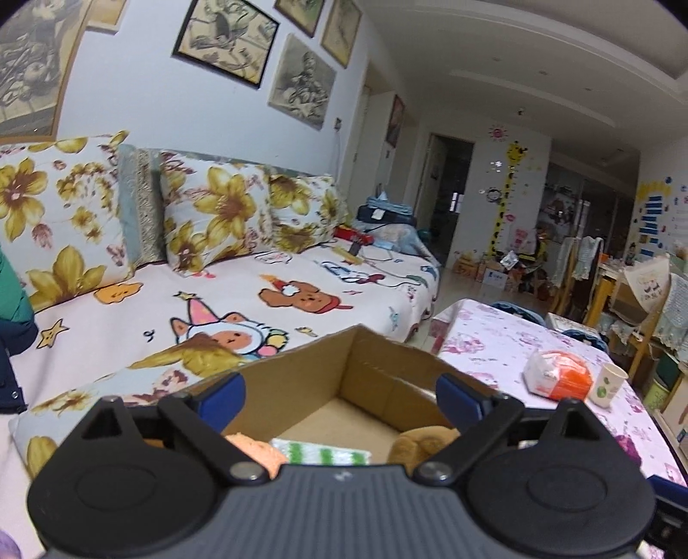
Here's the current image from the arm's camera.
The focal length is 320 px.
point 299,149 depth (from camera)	1.58 m.
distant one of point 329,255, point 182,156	Point 329,255.
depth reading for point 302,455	0.26 m.
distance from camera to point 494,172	3.20 m.
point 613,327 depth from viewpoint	1.43 m.
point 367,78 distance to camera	2.15 m.
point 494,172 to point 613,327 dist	2.42 m.
